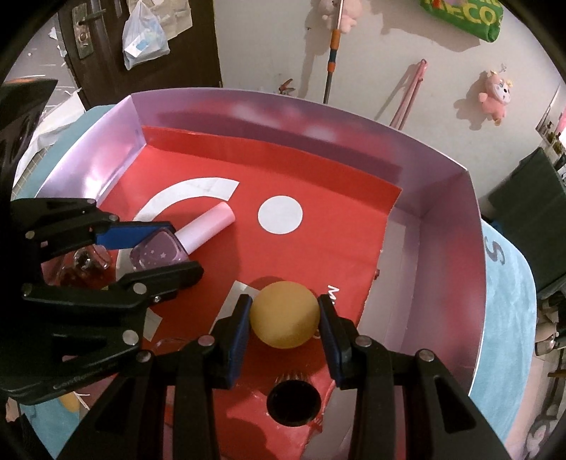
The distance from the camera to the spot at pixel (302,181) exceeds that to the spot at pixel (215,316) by 4 centimeters.
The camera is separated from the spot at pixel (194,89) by 13 centimeters.
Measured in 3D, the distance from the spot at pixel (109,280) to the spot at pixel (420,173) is 25 centimeters.
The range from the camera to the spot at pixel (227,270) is 14 centimeters.
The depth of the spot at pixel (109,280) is 13 centimeters.
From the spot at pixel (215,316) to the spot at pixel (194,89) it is 17 centimeters.
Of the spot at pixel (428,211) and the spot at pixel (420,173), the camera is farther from the spot at pixel (428,211).
